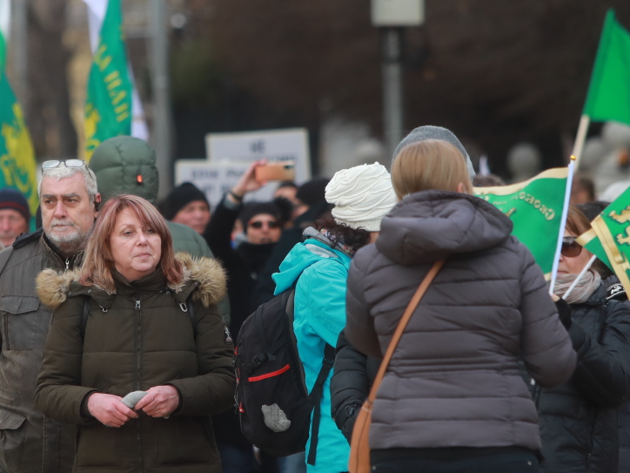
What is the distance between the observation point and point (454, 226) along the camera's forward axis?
41.0 ft

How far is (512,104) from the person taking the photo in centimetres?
6770

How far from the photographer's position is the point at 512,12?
58.0 meters

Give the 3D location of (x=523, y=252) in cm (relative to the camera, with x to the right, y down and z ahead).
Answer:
(57, 4, 1282)

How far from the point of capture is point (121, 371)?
14845mm

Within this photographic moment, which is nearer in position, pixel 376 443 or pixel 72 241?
pixel 376 443

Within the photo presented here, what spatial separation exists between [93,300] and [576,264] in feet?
5.20

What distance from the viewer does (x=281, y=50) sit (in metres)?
75.7

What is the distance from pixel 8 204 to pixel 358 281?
1022cm

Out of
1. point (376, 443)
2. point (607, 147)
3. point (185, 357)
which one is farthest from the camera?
point (607, 147)

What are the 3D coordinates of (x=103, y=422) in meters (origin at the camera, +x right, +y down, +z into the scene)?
(-0.67, 0.58, 14.65)

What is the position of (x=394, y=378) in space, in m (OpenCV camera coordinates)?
(0.22, 0.39, 12.69)

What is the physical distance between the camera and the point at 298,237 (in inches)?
865

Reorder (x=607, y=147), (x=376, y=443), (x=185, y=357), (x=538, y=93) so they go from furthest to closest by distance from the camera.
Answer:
(x=538, y=93), (x=607, y=147), (x=185, y=357), (x=376, y=443)

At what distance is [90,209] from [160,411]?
55.8 inches

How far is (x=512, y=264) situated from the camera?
41.7 ft

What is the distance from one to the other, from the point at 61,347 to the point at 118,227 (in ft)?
1.41

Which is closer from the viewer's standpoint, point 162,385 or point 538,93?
point 162,385

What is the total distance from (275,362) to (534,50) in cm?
4491

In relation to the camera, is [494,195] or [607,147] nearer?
[494,195]

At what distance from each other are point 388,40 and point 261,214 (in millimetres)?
14434

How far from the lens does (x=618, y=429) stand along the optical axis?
14.2 metres

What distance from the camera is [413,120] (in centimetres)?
7159
